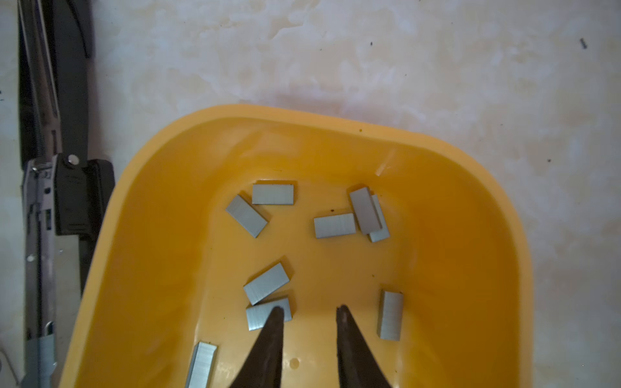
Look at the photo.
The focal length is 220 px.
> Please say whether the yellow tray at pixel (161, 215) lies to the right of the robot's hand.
no
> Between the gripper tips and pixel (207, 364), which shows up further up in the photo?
the gripper tips
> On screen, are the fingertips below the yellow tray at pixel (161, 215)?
yes
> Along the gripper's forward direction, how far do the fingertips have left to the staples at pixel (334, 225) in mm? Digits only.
55
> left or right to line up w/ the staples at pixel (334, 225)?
right
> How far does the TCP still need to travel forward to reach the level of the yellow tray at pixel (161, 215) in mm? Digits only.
26
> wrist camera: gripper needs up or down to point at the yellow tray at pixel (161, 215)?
up
